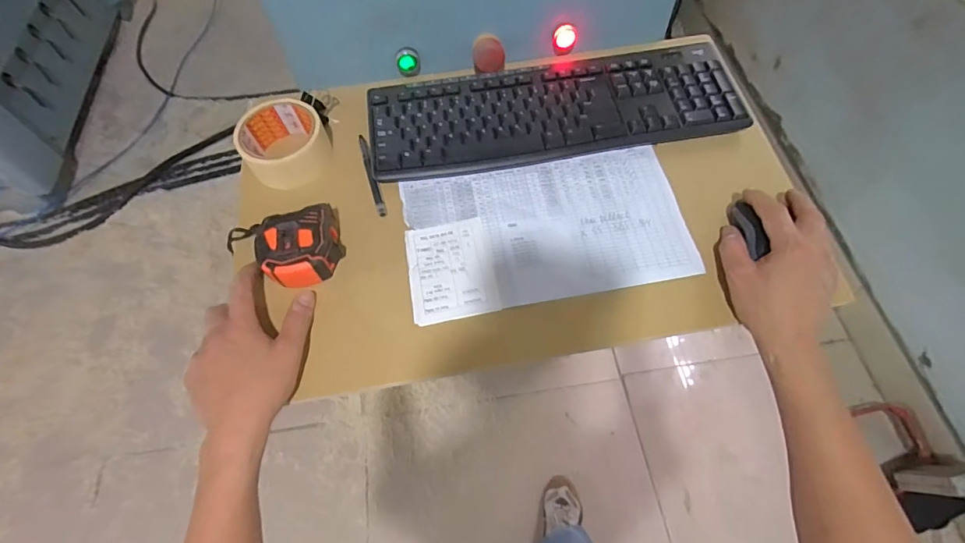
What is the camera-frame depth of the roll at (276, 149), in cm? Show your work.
Edges: (234, 143), (331, 143)
True size across the view ~ 11.0 cm
Size in the image = 331 - 234 = 97 px
Focal length ~ 480 px
Distance = focal length * true size / size in the image = 480 * 11.0 / 97 = 54.4 cm
